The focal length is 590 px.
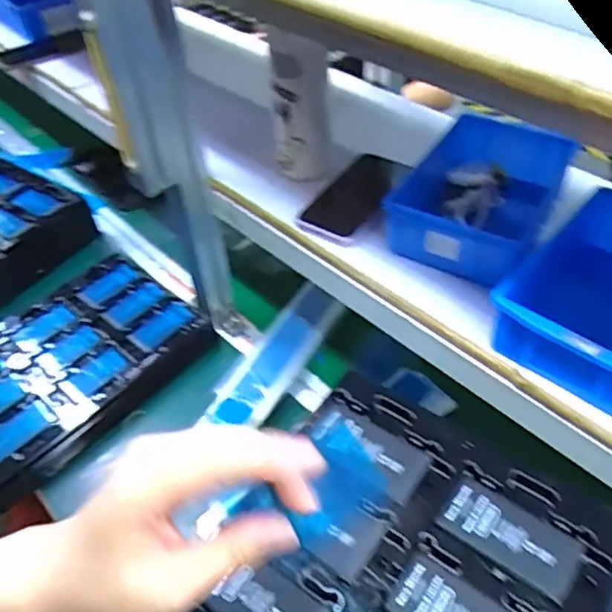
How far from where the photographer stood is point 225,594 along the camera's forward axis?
367 mm

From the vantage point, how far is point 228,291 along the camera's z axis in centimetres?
80.0

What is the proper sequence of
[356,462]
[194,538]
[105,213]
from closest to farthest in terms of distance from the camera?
[194,538] < [356,462] < [105,213]

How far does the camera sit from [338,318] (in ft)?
2.630

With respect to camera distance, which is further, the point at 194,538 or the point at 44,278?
the point at 44,278

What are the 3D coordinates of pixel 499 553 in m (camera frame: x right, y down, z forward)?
(0.123, 0.158, 0.375)

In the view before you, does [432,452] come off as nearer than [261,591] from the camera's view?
No

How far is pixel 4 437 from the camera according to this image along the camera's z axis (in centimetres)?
69.6

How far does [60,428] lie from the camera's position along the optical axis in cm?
70.2

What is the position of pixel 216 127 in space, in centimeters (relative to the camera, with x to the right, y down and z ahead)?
(-11.1, -22.1, 72.9)

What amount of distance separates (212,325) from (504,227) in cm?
39.6

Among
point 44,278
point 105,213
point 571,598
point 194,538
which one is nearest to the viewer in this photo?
point 194,538

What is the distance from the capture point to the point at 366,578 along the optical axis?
37.0 cm

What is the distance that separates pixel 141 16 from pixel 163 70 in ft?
0.180

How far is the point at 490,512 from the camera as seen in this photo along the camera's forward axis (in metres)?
0.394

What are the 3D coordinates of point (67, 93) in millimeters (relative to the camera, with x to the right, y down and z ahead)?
(-387, -343, 954)

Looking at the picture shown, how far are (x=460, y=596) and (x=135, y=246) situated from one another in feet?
2.512

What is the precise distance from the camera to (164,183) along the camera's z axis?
643 mm

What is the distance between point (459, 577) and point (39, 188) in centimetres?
87.5

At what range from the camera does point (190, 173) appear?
669 millimetres

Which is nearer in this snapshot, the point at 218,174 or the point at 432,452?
the point at 432,452

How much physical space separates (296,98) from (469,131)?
0.613 ft

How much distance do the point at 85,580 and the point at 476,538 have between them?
245mm
